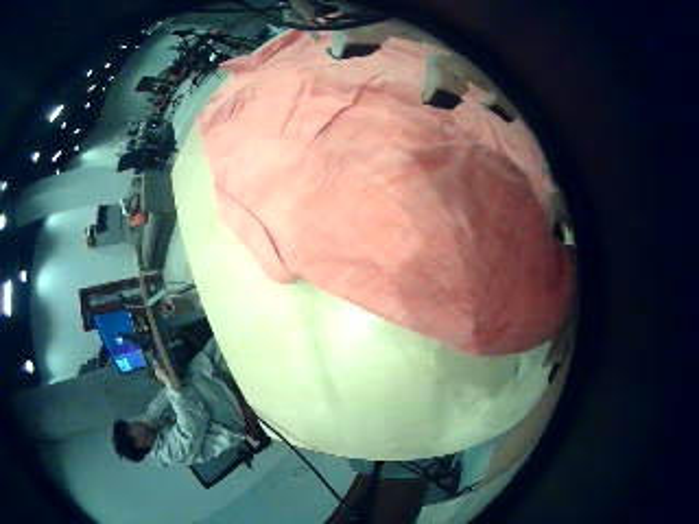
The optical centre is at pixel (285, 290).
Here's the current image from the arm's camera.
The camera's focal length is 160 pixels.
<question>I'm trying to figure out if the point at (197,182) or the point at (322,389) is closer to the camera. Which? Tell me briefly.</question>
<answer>The nearer one is the point at (322,389).</answer>
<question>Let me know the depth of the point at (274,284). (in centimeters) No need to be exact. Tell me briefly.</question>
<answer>Somewhere near 19cm.</answer>
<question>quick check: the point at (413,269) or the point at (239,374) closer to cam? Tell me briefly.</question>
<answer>I'd say the point at (413,269).</answer>
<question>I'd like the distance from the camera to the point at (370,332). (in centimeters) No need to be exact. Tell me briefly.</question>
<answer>13cm, roughly.</answer>
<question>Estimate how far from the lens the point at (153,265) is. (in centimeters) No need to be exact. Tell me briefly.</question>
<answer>About 338cm from the camera.</answer>
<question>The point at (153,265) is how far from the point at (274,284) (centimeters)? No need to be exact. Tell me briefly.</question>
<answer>About 463cm apart.</answer>
